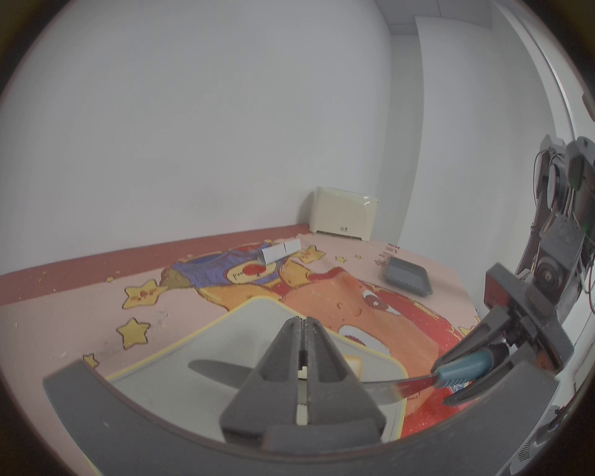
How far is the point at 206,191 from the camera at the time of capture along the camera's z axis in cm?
33.4

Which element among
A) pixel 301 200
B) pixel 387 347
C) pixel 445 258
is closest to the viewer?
pixel 387 347

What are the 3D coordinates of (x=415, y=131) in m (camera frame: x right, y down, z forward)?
(0.945, -0.865, 0.986)

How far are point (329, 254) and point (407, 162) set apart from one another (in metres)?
1.279

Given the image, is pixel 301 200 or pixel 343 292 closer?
pixel 343 292

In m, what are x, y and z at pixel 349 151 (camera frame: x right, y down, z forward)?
(0.258, -0.451, 0.760)

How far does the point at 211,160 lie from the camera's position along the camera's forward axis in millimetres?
318

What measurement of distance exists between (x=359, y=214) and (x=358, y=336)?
442mm

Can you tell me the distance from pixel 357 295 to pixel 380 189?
4.439ft

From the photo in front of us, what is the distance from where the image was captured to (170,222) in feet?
0.954

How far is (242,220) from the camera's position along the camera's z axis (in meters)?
0.437

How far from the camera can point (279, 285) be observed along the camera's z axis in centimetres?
24.3

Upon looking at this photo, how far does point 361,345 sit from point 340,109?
2.760 feet

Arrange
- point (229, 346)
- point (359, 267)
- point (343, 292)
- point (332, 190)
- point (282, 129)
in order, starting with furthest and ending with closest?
point (332, 190)
point (282, 129)
point (359, 267)
point (343, 292)
point (229, 346)

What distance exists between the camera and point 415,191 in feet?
3.259

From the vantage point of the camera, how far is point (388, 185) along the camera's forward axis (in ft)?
4.124

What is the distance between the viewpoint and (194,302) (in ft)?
0.558

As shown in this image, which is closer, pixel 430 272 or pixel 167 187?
pixel 167 187

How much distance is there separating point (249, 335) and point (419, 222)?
128.5cm

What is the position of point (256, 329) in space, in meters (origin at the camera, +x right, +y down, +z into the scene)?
(-0.045, 0.097, 0.153)

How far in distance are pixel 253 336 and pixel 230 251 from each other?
20.9 cm

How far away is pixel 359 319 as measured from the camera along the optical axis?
0.193 meters

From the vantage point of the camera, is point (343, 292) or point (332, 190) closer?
point (343, 292)
